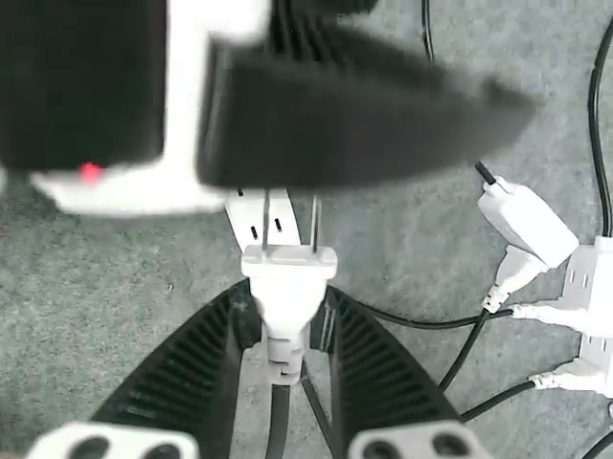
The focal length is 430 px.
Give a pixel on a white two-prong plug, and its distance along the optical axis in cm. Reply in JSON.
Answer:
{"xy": [287, 270], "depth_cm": 11.9}

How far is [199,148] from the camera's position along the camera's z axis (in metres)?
0.067

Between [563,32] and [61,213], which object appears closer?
[61,213]

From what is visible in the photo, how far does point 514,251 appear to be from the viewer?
0.246 meters

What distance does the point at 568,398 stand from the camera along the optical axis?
288mm

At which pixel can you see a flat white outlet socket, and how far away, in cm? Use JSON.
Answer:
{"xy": [252, 221], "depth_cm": 20.2}

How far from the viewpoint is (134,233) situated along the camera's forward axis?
213mm

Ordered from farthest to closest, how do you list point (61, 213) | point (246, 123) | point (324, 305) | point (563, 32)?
point (563, 32) → point (61, 213) → point (324, 305) → point (246, 123)

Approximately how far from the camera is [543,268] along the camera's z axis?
0.766 ft

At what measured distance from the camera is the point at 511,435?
28.4 cm

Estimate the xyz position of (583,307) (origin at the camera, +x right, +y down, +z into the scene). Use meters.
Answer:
(0.153, 0.044, 0.247)

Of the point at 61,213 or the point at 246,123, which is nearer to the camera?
the point at 246,123

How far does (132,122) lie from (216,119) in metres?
0.014

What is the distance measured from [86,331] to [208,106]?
198 millimetres

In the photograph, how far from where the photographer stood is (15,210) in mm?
200

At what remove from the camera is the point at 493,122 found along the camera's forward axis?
8.1 centimetres

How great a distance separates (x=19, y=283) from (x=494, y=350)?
0.264 m

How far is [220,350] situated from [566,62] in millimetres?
246

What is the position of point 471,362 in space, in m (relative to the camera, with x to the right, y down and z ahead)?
(0.096, 0.082, 0.267)
